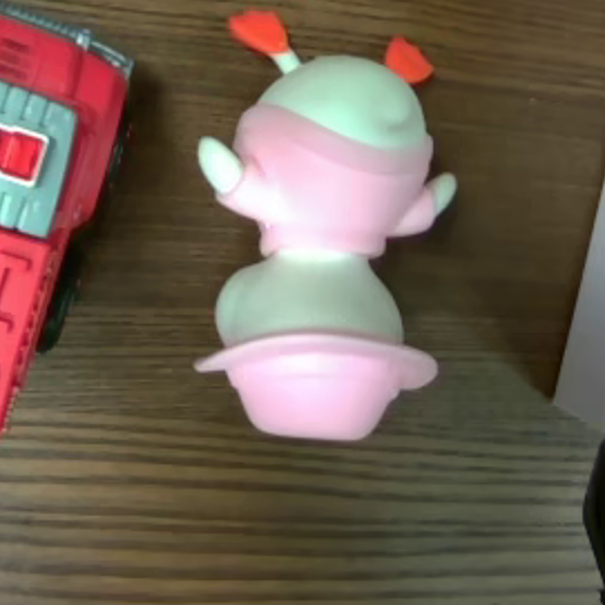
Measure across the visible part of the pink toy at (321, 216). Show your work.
True size ≈ 10.0 cm
Opposite edges: (299, 437), (338, 57)
Size in pixels = √((338 - 299)² + (437 - 57)²) = 382 px
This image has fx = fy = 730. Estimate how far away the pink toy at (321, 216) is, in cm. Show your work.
Depth = focal length × true size / size in pixels = 730 × 10.0 / 382 = 19.1 cm
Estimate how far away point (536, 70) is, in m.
0.242
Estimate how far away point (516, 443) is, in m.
0.257
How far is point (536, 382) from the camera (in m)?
0.256
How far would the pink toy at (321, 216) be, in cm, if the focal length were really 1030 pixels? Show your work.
Depth = focal length × true size / size in pixels = 1030 × 10.0 / 382 = 27.0 cm
